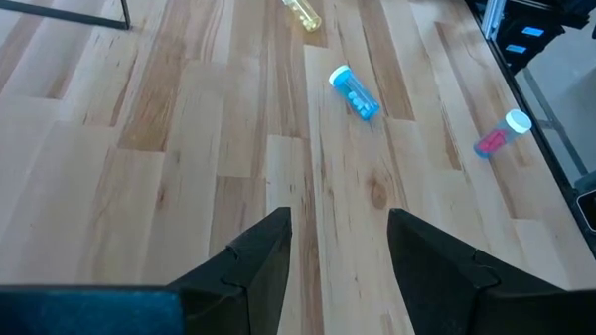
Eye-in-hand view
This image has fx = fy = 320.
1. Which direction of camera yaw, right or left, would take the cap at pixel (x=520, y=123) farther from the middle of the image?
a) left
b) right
a
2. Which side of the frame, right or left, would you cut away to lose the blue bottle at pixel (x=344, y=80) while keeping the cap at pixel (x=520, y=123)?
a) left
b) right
a
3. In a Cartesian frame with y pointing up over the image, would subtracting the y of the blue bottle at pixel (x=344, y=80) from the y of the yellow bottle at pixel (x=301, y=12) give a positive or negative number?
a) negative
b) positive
b
